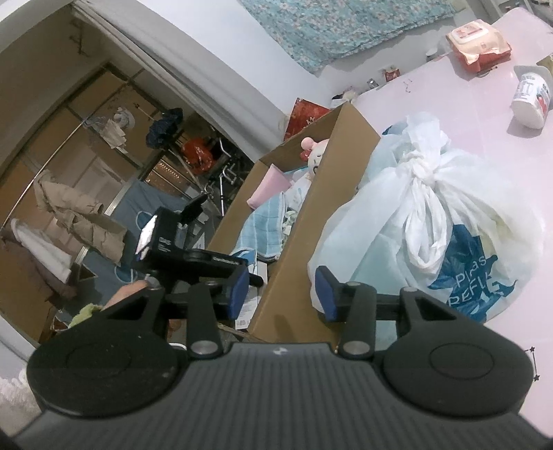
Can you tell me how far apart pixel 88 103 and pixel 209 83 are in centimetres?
206.8

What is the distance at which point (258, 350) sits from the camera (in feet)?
0.193

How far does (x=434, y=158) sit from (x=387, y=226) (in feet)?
0.276

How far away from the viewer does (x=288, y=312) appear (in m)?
0.248

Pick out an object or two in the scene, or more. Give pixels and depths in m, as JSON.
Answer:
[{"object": "tied white bag", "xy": [432, 222], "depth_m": 0.177}]

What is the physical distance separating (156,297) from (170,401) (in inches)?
1.89

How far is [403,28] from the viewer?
1.092 metres

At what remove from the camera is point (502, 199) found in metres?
0.161

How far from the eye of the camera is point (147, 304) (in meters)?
0.075

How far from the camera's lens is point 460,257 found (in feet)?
0.535

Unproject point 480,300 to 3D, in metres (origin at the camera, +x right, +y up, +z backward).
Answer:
(0.155, -0.062, -0.153)

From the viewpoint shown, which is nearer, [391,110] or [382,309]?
[382,309]

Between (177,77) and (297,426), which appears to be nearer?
(297,426)

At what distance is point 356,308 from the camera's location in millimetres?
80

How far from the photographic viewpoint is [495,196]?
6.46 inches

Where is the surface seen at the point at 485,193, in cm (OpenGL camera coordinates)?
(17.0, 2.4, -16.8)

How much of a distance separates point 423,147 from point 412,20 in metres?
1.488

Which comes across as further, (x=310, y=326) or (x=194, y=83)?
(x=194, y=83)
